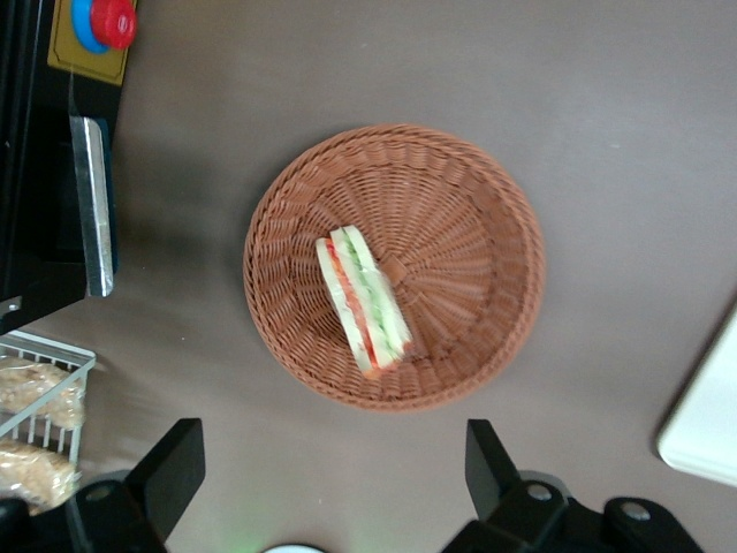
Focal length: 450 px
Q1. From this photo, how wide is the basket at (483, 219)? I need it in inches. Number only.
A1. 11.4

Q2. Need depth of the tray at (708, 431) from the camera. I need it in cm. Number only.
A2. 52.7

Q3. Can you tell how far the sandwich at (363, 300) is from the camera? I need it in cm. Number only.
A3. 41.1

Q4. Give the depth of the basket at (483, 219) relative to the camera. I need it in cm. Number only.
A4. 45.4

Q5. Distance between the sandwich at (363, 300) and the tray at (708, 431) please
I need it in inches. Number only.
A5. 17.8

